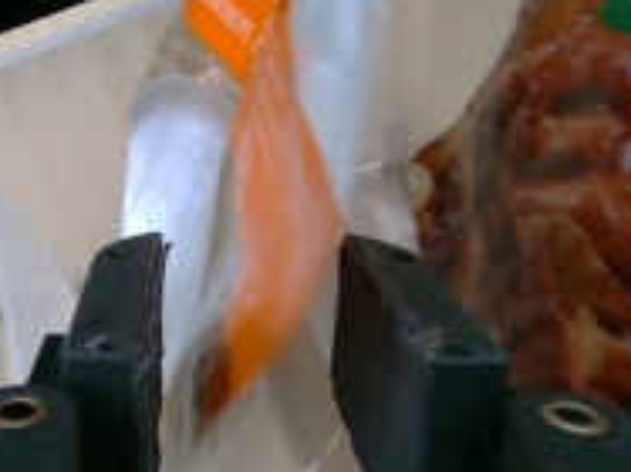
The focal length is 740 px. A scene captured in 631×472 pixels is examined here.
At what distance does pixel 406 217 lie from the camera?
0.259 m

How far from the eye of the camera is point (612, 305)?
144 mm

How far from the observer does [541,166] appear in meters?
0.174

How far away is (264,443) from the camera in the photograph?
0.720ft

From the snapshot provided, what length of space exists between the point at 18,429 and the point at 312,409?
0.553ft

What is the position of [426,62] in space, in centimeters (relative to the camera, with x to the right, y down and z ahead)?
(3.5, -5.6, 24.9)

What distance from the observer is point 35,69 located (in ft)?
0.619

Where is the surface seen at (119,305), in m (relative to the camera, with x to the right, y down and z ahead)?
(-0.022, 0.008, 0.080)

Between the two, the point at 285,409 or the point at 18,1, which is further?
the point at 18,1

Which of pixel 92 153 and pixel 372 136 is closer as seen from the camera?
pixel 92 153

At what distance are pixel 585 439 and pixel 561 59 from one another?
13.1cm

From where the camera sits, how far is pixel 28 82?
19.0 centimetres

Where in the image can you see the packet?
[268, 173]

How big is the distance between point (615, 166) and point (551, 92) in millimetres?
37

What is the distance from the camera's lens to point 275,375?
0.756ft

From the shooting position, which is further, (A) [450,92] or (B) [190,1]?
(A) [450,92]

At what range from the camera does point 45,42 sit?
0.188 meters

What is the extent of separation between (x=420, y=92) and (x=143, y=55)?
0.100 m
